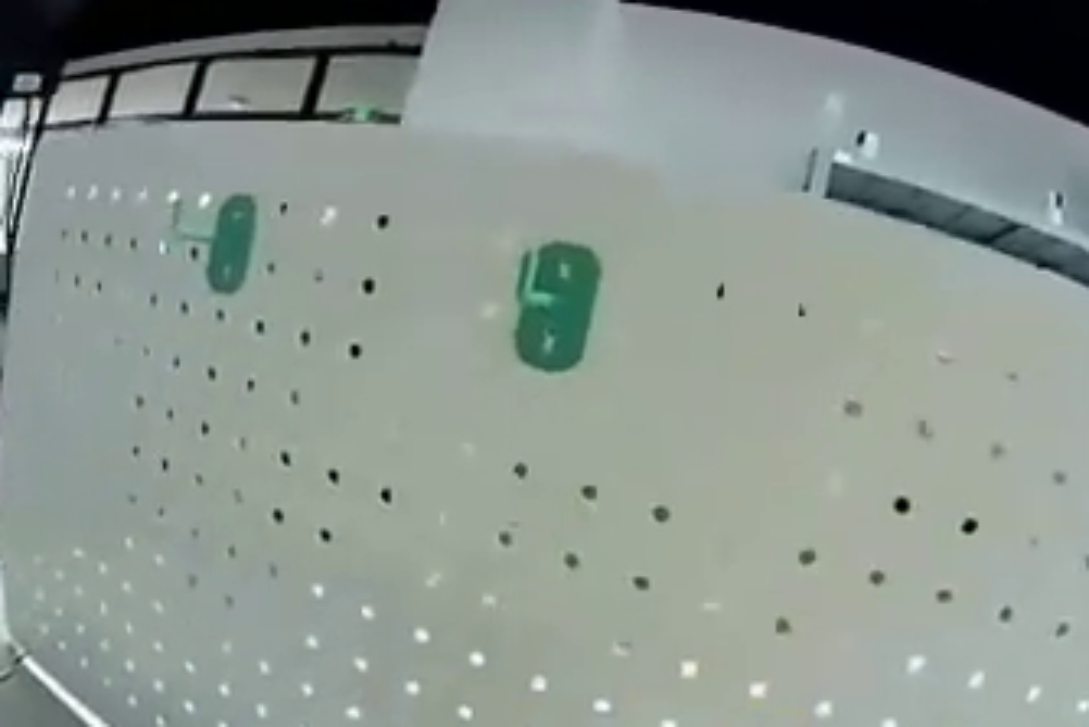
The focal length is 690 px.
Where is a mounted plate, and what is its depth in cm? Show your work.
Position in the image: (559, 304)
Edges: (541, 370), (566, 243)
Size in pixels = sqrt((566 - 541)**2 + (370 - 243)**2) = 129 px
Real size ~ 4.5 cm
Distance from the camera = focal length * real size / size in pixels = 690 * 4.5 / 129 = 24.1 cm
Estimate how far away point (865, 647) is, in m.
0.213
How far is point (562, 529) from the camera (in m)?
0.241
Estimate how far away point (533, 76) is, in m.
2.578
